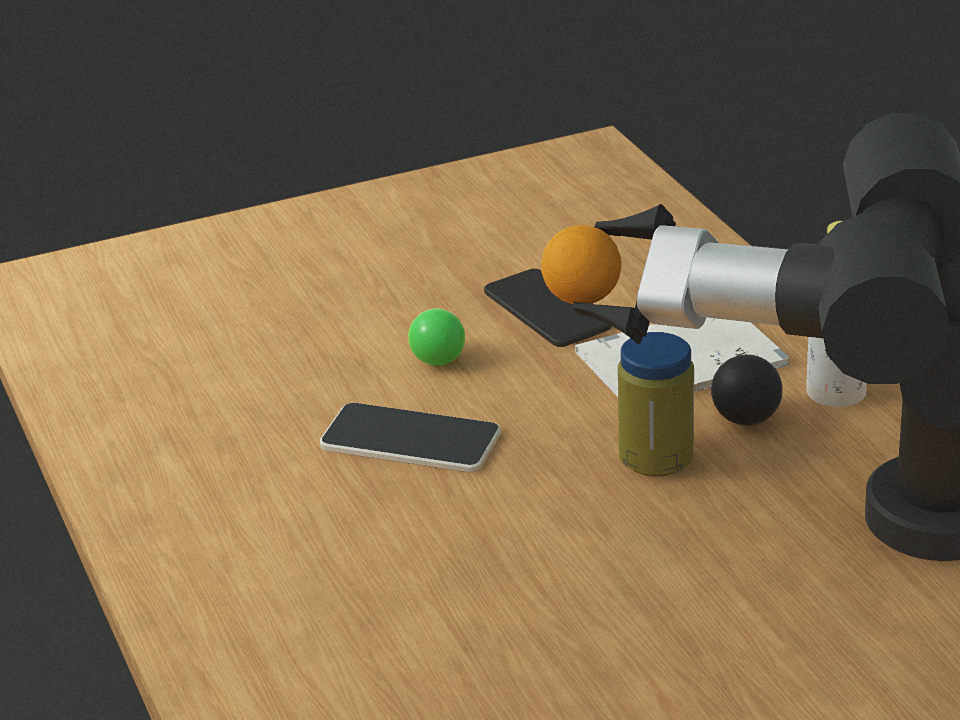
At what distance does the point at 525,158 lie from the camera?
2.524 m

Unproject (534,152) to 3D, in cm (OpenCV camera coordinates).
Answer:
(6.4, -24.5, 253.6)

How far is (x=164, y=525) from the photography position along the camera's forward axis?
75.60 inches

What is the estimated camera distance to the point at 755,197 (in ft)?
12.763

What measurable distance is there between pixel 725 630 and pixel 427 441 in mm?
379

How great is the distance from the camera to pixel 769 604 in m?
1.784

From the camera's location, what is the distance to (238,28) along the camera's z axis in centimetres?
468.4

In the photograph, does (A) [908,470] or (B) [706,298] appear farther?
(A) [908,470]

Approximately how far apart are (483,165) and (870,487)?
807 mm

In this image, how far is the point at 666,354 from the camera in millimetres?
1904

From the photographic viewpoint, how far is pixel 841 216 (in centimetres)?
381.3

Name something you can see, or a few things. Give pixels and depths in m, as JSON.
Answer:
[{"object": "phone", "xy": [543, 309], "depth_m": 2.203}]

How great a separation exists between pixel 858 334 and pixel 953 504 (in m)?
0.294

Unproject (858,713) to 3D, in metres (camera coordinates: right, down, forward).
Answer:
(0.294, 0.274, 1.663)

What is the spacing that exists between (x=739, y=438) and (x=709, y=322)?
20.0cm

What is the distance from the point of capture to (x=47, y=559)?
9.969ft

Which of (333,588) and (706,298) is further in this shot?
(333,588)

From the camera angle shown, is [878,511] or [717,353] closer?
[878,511]
